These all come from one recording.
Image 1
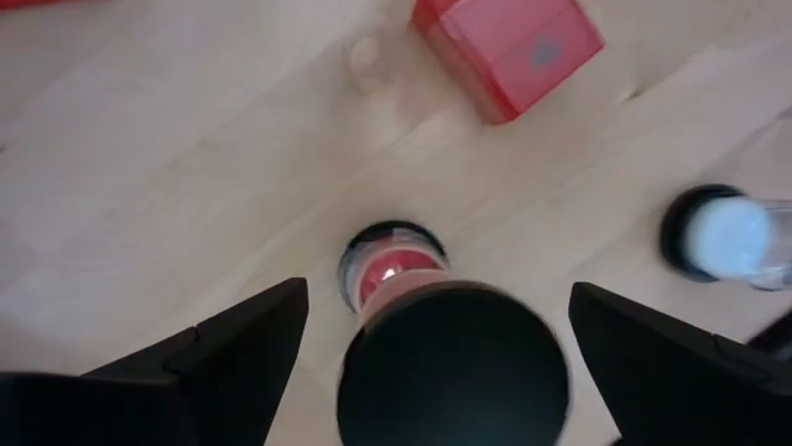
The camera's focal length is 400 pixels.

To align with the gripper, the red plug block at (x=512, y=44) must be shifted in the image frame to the left.
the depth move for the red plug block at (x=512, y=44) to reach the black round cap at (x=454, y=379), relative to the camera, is closer
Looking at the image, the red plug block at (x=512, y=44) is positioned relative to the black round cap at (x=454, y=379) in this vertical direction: up.
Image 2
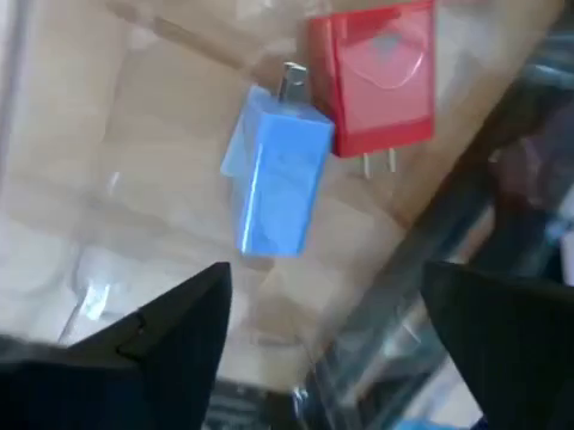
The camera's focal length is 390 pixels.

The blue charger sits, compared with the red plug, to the left in the photo.
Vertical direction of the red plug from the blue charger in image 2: up
